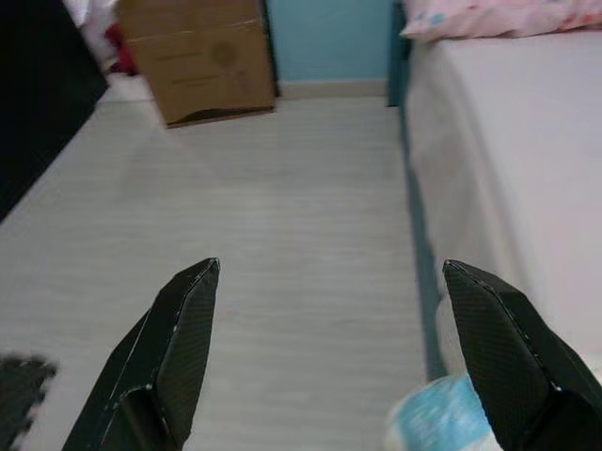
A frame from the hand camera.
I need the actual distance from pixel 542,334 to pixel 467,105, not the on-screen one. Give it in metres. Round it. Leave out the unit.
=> 0.62
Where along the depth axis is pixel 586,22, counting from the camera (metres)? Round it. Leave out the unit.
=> 0.79
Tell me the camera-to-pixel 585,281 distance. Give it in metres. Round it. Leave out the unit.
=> 0.34
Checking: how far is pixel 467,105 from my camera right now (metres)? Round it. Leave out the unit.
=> 0.62
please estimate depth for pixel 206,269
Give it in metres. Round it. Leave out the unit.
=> 0.10
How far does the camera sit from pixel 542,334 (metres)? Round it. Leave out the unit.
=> 0.07
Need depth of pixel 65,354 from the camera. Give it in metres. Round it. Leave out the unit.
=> 0.82
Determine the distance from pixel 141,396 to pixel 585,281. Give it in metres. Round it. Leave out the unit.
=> 0.39
